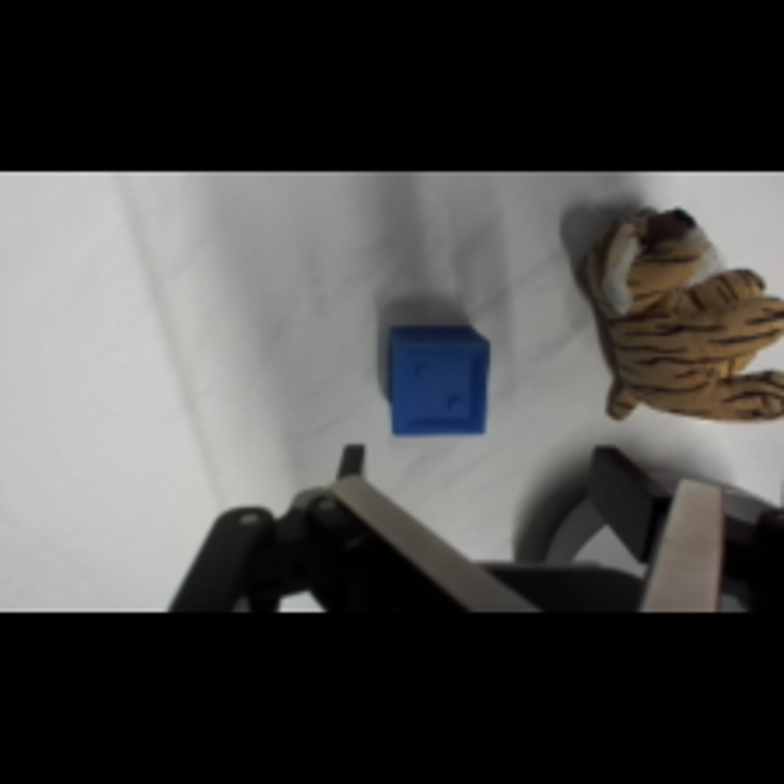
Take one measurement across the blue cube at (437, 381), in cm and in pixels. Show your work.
True span ~ 5.5 cm
Endpoints: (390, 381), (484, 381)
Span in the image = 484 - 390 = 94 px
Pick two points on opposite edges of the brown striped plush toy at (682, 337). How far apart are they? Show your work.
True span ~ 11.6 cm
Endpoints: (682, 211), (682, 414)
Span in the image = 414 - 211 = 203 px
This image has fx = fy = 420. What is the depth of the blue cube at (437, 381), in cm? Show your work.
Depth = focal length * true span / span in the image = 420 * 5.5 / 94 = 24.6 cm
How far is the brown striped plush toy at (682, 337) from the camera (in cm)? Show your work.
Depth = focal length * true span / span in the image = 420 * 11.6 / 203 = 24.0 cm
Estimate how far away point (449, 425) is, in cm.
25.2
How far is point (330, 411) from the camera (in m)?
0.30
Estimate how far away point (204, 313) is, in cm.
27.7
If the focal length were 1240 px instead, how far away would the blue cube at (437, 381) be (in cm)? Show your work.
Depth = focal length * true span / span in the image = 1240 * 5.5 / 94 = 72.6 cm
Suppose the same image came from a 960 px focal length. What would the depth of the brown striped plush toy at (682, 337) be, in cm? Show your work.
Depth = focal length * true span / span in the image = 960 * 11.6 / 203 = 54.9 cm
